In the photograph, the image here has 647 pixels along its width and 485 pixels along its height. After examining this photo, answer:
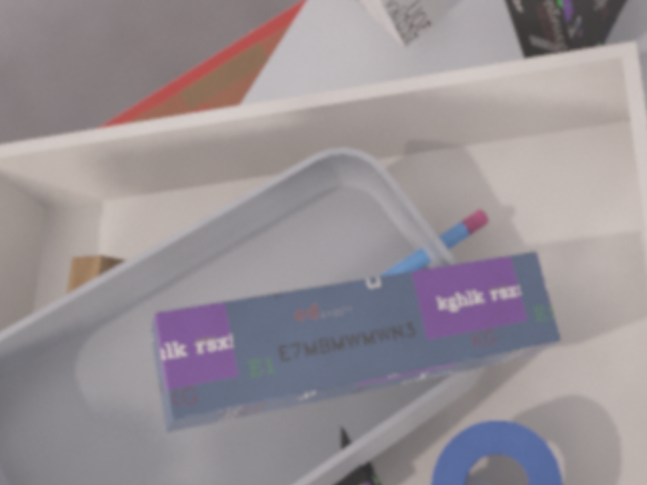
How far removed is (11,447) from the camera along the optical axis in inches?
22.48

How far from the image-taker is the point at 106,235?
2.290ft

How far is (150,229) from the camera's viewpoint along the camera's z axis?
68.8 centimetres

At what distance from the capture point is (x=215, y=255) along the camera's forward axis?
0.608m

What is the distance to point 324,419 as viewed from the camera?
22.31 inches

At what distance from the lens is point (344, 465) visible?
532 millimetres

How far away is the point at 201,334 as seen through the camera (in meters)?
0.471

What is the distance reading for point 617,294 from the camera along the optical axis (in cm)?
56.4

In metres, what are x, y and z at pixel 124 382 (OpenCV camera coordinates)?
(-0.102, 0.074, 0.581)

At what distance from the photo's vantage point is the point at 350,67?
687mm
